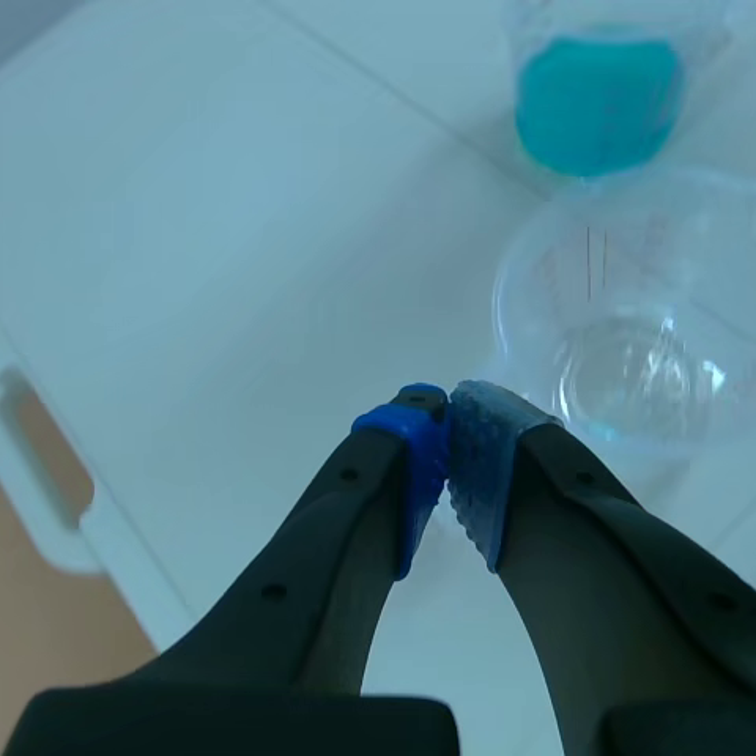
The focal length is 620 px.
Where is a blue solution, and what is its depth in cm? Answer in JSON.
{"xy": [599, 103], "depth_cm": 26.8}
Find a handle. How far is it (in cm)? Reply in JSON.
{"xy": [18, 468], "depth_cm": 31.3}
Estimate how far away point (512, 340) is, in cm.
27.9
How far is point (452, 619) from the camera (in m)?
0.24
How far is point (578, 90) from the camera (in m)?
0.27
